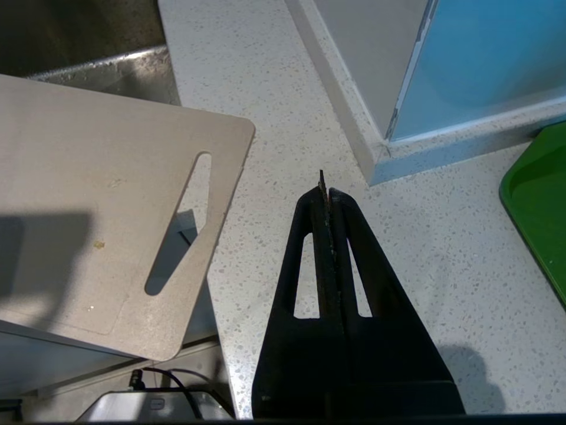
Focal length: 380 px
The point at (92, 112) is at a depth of 16.3 inches.
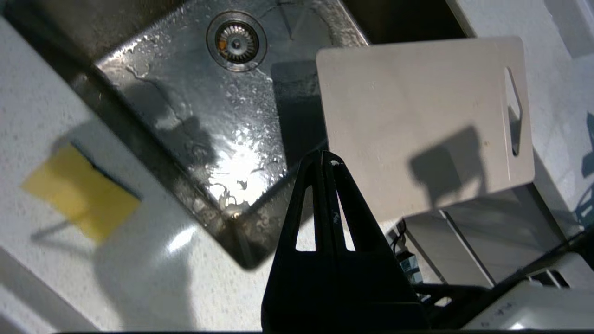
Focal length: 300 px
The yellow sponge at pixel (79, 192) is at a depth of 12.1 inches.
